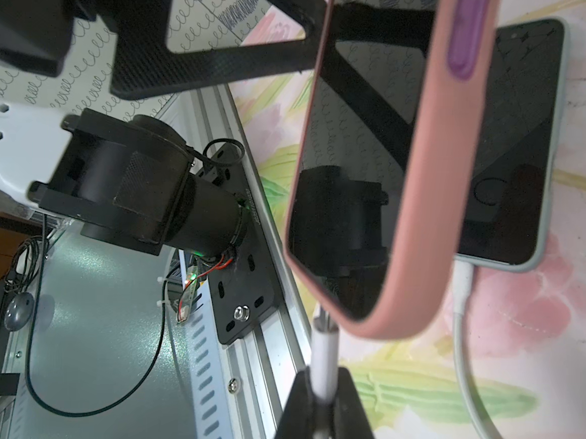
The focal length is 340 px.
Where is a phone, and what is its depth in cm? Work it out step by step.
Position in the image: (507, 205)
Opposite edges: (497, 268), (541, 20)
Apparent span = sqrt((541 - 497)^2 + (268 - 20)^2) = 252 px
Real span: about 15.1 cm
Depth = focal length * real span / apparent span = 340 * 15.1 / 252 = 20.4 cm
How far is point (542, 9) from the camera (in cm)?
23.1
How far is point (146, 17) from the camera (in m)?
0.110
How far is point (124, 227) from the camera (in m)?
0.234
